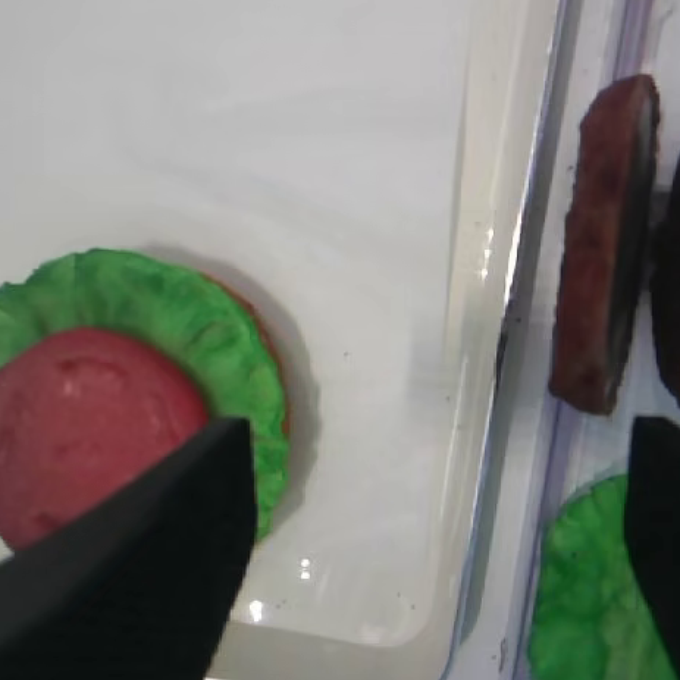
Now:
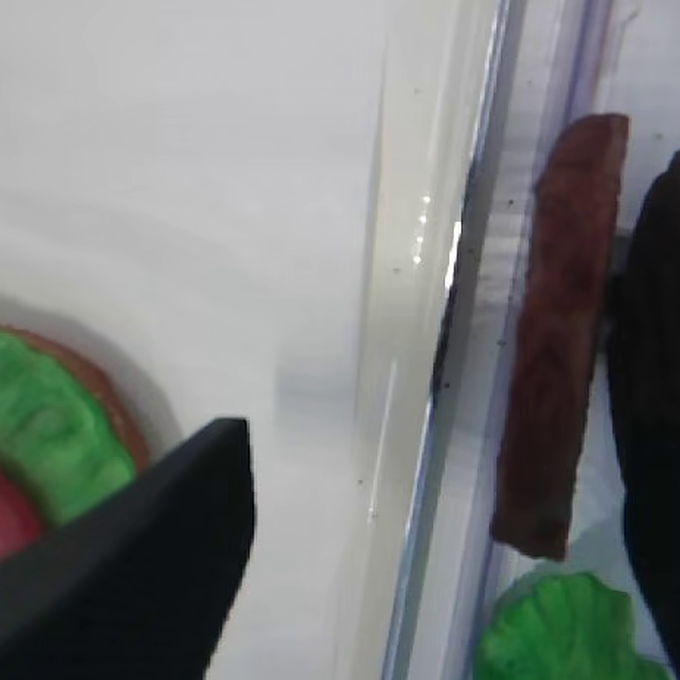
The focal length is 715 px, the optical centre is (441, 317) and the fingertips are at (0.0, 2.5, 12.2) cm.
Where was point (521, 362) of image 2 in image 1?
[568, 244]
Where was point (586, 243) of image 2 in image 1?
[614, 156]
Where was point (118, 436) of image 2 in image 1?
[266, 348]
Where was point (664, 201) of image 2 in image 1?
out of view
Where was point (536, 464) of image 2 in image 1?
[580, 319]
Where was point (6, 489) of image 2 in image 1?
[183, 382]
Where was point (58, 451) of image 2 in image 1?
[221, 358]
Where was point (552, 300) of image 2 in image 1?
[590, 198]
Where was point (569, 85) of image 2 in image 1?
[616, 71]
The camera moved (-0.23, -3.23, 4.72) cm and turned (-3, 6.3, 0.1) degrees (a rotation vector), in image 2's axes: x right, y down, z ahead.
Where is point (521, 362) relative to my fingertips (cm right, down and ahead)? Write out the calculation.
In image 1: (568, 244)
Lens distortion: small
Without the rotation = (568, 244) rotated by (3, -6.3, -0.1) degrees = (489, 207)
Parallax in y = 207 - 362 = -155 px
Pixels from centre = 207 - 317 = -110 px
Depth = (focal length · move down - pixels from centre · move ahead) / parallax = (715 · (-3.23) - (-110) · 4.72) / (-155) = (-2309.45 - (-519.2)) / (-155) = -1790.25 / (-155) = 11.6 cm
Right of the camera = (x - centre x) · depth / focal length = (521 - 441) · 11.6 / 715 = 1.3 cm
Down from the camera = (y - centre y) · depth / focal length = (362 - 317) · 11.6 / 715 = 0.7 cm
Offset = (right, down, depth) - fingertips = (1.3, 0.7, 11.6) - (0.0, 2.5, 12.2) = (1.3, -1.8, -0.6) cm
Between the fingers? no
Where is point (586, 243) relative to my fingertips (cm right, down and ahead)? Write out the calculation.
In image 1: (614, 156)
Lens distortion: small
Without the rotation = (614, 156) rotated by (3, -6.3, -0.1) degrees = (534, 120)
Parallax in y = 120 - 243 = -123 px
Pixels from centre = 120 - 317 = -197 px
Depth = (focal length · move down - pixels from centre · move ahead) / parallax = (715 · (-3.23) - (-197) · 4.72) / (-123) = (-2309.45 - (-929.84)) / (-123) = -1379.61 / (-123) = 11.2 cm
Right of the camera = (x - centre x) · depth / focal length = (586 - 441) · 11.2 / 715 = 2.3 cm
Down from the camera = (y - centre y) · depth / focal length = (243 - 317) · 11.2 / 715 = -1.2 cm
Offset = (right, down, depth) - fingertips = (2.3, -1.2, 11.2) - (0.0, 2.5, 12.2) = (2.3, -3.7, -1.0) cm
Between the fingers? no
